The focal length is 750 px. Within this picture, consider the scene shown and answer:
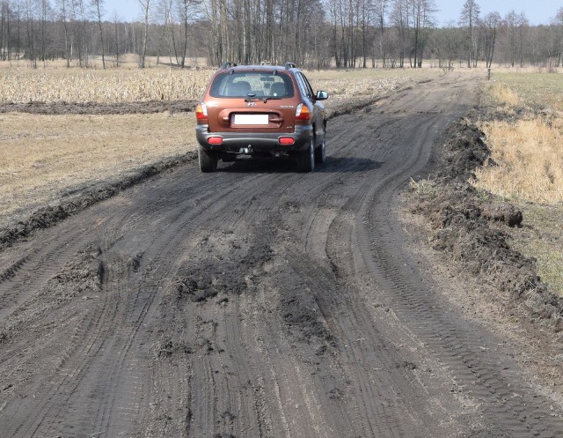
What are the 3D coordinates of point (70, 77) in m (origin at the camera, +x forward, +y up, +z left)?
(40.41, 7.58, 11.35)

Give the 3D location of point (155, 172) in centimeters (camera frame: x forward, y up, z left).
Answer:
(1252, 78, 211)

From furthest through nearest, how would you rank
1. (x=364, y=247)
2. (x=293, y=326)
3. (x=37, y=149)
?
(x=37, y=149), (x=364, y=247), (x=293, y=326)

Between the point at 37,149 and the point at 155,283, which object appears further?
the point at 37,149

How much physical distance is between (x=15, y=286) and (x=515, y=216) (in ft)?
19.6

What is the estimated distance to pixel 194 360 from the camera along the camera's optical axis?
501 centimetres

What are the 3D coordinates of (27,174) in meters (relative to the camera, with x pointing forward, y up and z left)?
(13.00, 0.76, 4.40)

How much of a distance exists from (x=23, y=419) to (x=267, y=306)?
2.33m

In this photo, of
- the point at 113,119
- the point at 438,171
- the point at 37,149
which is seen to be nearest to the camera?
the point at 438,171

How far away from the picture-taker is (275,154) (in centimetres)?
1236

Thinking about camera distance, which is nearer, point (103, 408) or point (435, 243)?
point (103, 408)

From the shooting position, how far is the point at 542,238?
893 cm

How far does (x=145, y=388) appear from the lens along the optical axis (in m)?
4.59

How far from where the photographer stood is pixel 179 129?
21391mm

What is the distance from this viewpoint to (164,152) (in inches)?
603

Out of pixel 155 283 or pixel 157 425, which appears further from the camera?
pixel 155 283

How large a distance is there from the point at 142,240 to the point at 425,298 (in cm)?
321

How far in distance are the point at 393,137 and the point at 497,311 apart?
42.9ft

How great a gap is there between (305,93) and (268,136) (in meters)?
1.49

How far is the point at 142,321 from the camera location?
224 inches

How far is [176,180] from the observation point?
1191 cm

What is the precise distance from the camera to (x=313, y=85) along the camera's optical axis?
164 ft

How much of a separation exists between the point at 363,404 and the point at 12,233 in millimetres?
5148
